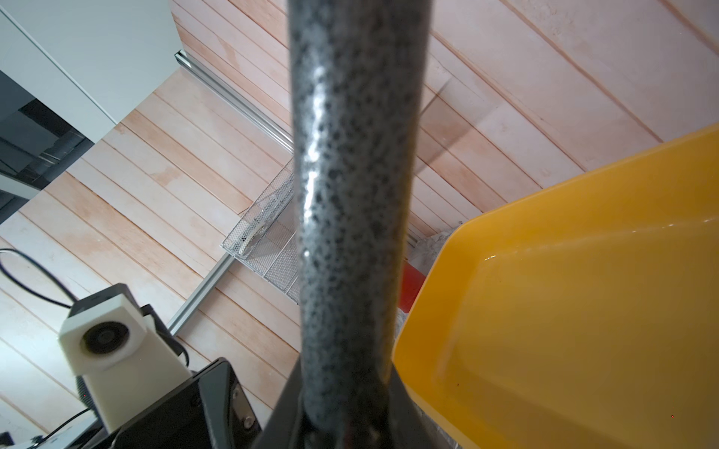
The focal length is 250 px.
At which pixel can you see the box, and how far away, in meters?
(564, 311), 0.253 meters

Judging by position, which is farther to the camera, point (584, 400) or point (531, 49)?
point (531, 49)

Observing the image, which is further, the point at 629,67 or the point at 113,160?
the point at 113,160

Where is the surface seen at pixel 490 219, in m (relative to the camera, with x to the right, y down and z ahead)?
(0.215, -0.003, 0.370)

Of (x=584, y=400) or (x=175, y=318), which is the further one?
(x=175, y=318)

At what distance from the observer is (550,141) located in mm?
382

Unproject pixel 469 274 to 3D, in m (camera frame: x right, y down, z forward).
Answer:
(0.199, 0.078, 0.401)

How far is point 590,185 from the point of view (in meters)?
0.25

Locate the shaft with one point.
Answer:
(349,156)

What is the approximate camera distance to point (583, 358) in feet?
0.71

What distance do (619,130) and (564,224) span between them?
0.476 feet

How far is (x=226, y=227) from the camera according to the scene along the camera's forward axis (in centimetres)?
73.8

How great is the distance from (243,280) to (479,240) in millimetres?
603

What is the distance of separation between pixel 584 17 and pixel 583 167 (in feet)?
0.65

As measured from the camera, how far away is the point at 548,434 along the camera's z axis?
0.675 feet

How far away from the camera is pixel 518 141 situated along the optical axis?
0.41 m

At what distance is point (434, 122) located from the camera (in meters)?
0.49

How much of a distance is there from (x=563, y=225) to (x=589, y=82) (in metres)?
0.17

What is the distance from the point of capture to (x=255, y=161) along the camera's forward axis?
80.4 centimetres
